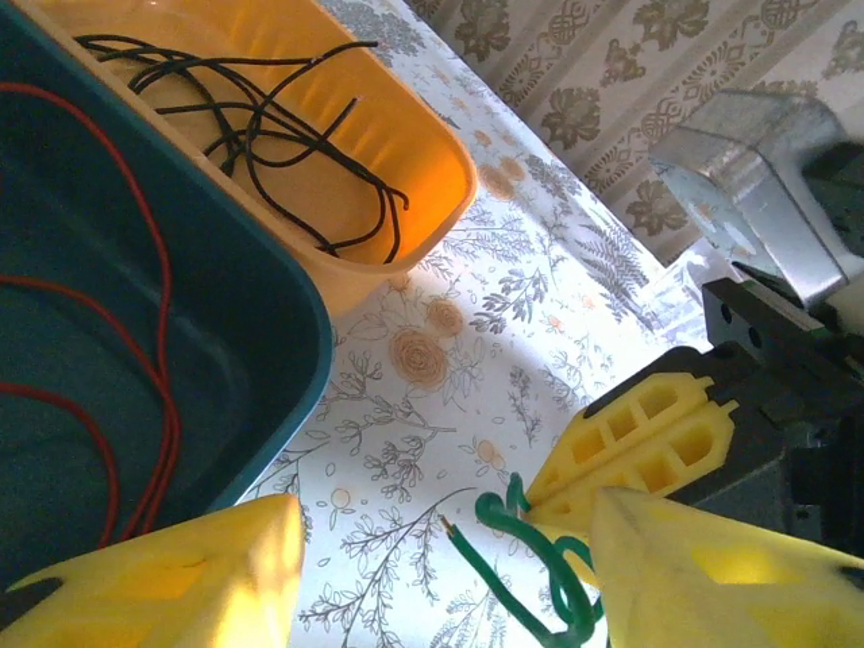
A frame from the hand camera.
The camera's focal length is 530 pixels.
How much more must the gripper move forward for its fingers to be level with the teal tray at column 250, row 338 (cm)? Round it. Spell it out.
thirteen centimetres
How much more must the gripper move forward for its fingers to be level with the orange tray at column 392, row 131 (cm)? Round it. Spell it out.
twenty-nine centimetres
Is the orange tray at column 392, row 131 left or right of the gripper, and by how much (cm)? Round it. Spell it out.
left: three centimetres
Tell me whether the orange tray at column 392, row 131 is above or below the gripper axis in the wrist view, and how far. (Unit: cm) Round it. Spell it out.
up: four centimetres
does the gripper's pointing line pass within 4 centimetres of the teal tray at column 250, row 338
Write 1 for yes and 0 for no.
0
